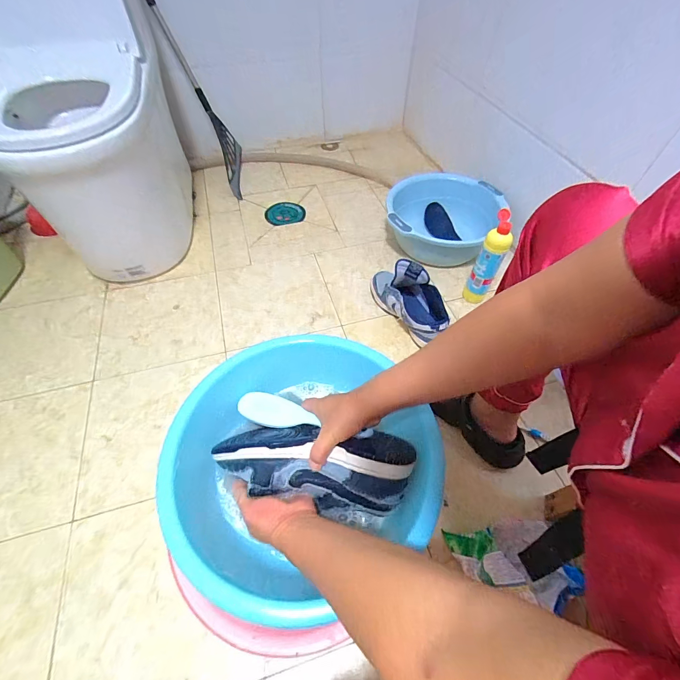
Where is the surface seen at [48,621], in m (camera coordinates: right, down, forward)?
(-0.460, 0.443, 0.531)

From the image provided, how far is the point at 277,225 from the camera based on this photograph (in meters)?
1.168

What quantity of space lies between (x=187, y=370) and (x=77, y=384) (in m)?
0.241

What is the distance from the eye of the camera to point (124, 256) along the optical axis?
34.21 inches

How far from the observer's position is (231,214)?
117.6 centimetres

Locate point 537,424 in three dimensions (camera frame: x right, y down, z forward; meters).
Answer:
(0.431, 0.183, 0.734)

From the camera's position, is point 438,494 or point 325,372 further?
point 325,372

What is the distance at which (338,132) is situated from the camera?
4.844ft

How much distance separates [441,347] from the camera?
14.16 inches

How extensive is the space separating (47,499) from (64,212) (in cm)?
58.9

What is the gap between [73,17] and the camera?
0.780 metres

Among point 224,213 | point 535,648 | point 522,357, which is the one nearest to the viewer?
point 535,648

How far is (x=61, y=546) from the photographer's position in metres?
0.589

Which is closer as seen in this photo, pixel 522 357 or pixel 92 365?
pixel 522 357

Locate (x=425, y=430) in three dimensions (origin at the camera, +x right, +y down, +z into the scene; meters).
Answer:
(0.114, 0.120, 0.447)

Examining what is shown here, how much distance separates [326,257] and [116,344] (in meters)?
0.625

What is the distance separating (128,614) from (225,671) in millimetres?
181

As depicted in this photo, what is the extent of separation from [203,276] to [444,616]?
3.210ft

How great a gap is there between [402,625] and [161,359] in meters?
0.787

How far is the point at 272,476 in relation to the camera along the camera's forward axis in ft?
1.407

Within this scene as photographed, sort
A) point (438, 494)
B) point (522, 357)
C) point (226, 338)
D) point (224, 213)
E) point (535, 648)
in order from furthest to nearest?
1. point (224, 213)
2. point (226, 338)
3. point (438, 494)
4. point (522, 357)
5. point (535, 648)

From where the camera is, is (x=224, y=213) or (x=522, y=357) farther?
(x=224, y=213)

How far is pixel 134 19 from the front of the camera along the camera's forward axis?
79.1cm
